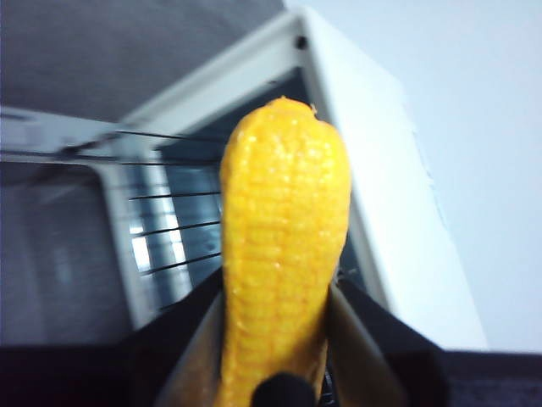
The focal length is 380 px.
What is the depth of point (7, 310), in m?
0.224
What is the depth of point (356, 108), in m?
0.233
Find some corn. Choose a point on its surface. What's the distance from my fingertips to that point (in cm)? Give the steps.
Where the fingertips would meet: pixel (277, 275), depth ≈ 13.4 cm
Corn: pixel (284, 171), depth ≈ 9.5 cm
Forward = object depth − fingertip depth = 9.5 − 13.4 = -3.9 cm
Right of the fingertips ≈ 0.2 cm
Down from the fingertips ≈ -3.4 cm
Distance = √(forward² + right² + down²) = √((-3.9)² + 0.2² + (-3.4)²) = 5.2 cm
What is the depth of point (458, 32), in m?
0.540
